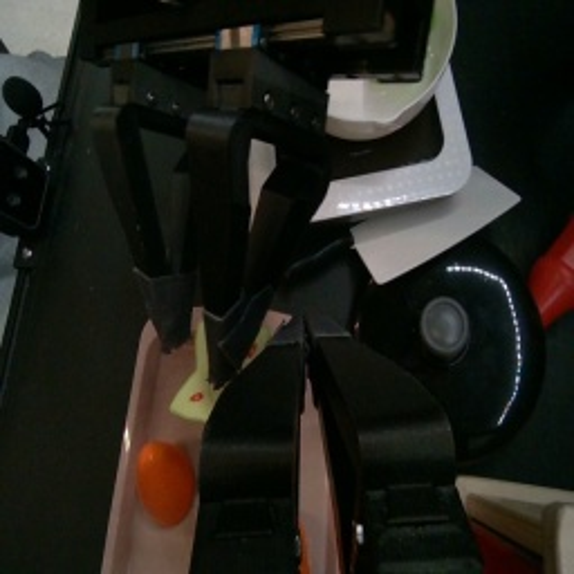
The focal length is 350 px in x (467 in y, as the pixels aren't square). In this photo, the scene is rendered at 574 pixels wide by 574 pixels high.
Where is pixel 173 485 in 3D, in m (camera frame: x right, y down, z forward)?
(-0.070, 0.091, 0.214)

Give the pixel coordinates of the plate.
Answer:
(167, 415)

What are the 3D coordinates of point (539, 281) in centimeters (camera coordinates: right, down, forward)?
(15.6, -0.2, 21.8)

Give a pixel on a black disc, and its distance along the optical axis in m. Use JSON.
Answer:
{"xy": [460, 326], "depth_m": 0.195}

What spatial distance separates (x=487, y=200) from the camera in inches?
9.20

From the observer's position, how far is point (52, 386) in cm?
25.3

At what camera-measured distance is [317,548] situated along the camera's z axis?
206mm

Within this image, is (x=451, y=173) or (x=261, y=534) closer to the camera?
(x=261, y=534)

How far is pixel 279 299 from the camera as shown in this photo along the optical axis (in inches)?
9.85

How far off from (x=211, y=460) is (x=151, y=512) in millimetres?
177

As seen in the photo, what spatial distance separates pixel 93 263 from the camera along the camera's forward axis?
10.88 inches

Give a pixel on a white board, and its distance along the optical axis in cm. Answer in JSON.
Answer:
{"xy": [415, 180], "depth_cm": 22.8}

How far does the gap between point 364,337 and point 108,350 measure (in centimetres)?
18.3

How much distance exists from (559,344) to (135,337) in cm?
28.6

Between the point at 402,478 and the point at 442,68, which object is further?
the point at 442,68

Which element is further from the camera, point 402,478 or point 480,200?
point 480,200

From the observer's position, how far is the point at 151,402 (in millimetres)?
241

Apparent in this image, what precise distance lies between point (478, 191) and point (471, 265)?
1.85 inches

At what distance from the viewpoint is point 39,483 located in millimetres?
236

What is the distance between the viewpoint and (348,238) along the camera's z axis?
9.69 inches
